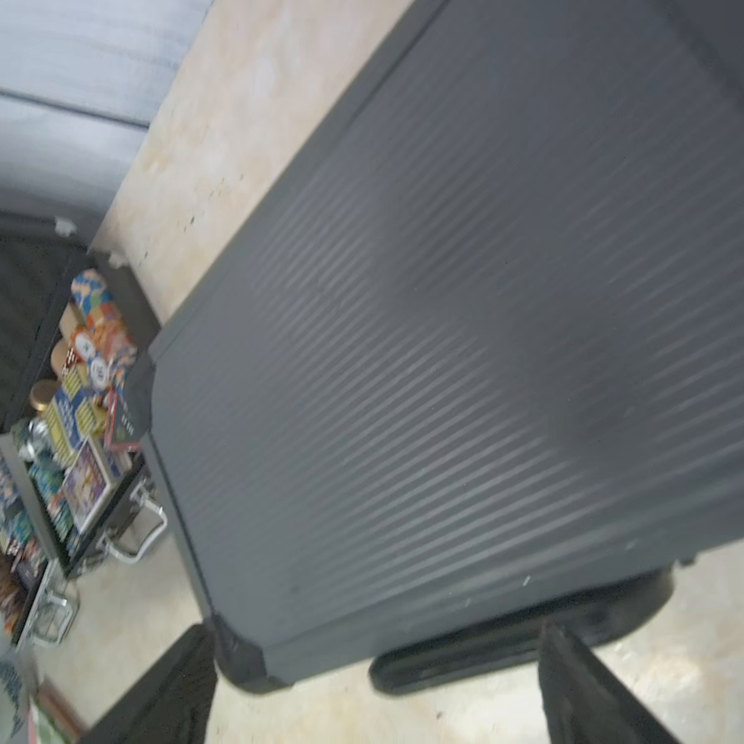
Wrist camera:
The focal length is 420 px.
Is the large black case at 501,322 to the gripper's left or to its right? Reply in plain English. With respect to the fingers, the large black case at 501,322 is located on the right.
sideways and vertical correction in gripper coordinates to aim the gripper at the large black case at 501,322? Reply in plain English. The in-plane displacement from the gripper axis to the large black case at 501,322 amounts to 4.1 cm to the right and 3.9 cm up.
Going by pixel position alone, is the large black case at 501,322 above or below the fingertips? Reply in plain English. In the shot, the large black case at 501,322 is above the fingertips.
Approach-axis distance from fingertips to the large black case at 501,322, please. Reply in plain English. Projected onto the approach axis, the distance from the fingertips to the large black case at 501,322 comes to 8.0 cm.
